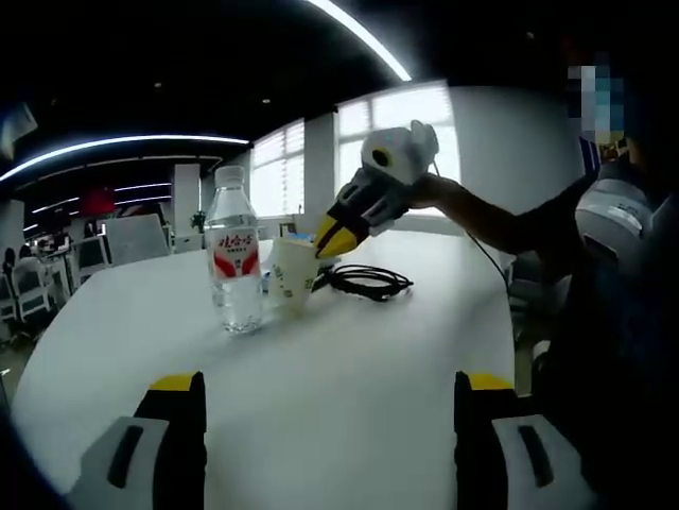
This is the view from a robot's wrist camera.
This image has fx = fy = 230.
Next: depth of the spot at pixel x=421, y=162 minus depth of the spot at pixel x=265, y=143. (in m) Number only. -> -3.89
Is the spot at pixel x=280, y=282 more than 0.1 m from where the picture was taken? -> yes
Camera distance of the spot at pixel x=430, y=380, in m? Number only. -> 0.15
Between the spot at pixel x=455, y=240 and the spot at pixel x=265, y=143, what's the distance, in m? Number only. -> 4.45
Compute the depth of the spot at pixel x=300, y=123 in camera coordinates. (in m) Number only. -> 3.41
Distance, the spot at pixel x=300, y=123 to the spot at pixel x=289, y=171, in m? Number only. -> 0.95
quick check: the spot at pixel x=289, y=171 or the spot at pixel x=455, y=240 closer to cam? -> spot at pixel x=455, y=240
